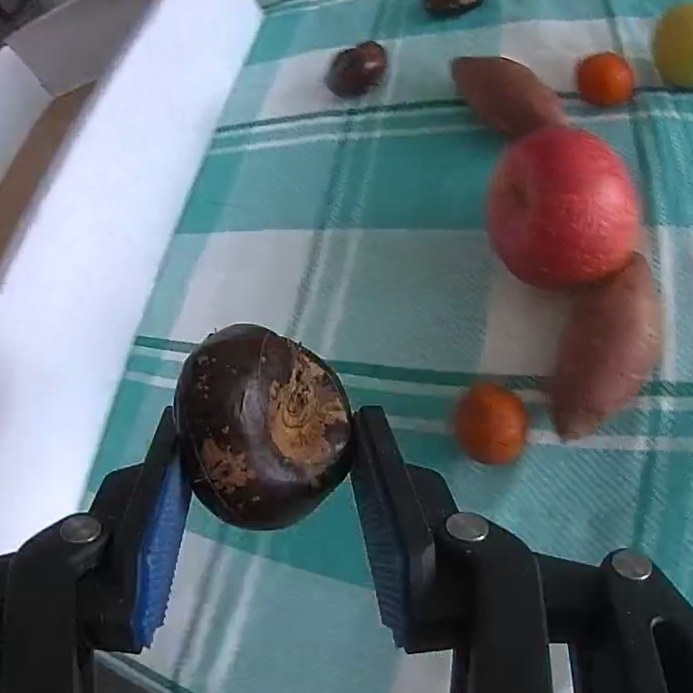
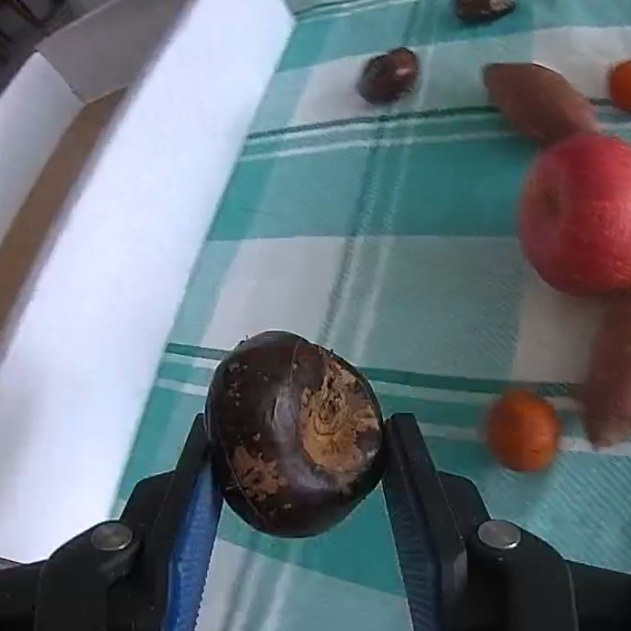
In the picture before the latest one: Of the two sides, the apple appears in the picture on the right.
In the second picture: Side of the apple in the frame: right.
